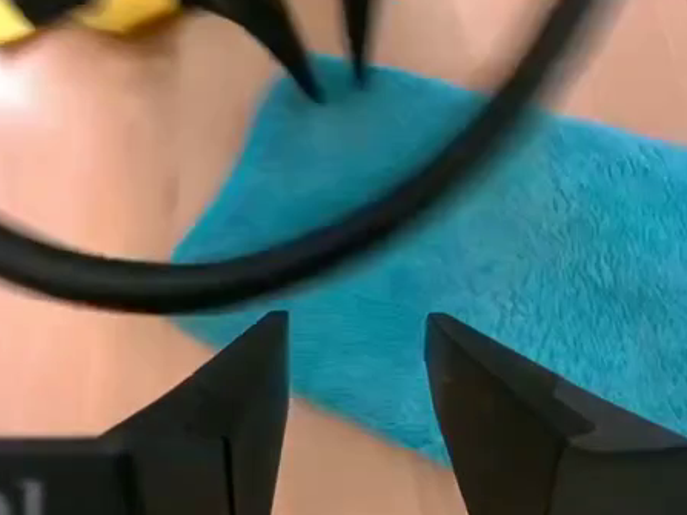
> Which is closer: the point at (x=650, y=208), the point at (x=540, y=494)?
Closer: the point at (x=540, y=494)
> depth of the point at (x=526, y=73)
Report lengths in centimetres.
The camera is 22.2 centimeters from the point at (x=526, y=73).
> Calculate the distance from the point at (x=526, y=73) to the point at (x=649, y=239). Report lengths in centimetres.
Somewhere around 8.7 centimeters.
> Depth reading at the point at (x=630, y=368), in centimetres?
Somewhere near 17.8 centimeters.
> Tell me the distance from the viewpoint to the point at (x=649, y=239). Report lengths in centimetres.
Around 19.0 centimeters.
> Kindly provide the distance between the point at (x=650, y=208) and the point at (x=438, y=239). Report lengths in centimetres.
Straight line: 7.9 centimeters.
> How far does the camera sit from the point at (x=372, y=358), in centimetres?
19.3 centimeters.
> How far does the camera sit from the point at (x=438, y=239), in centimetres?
I'd estimate 20.4 centimeters.
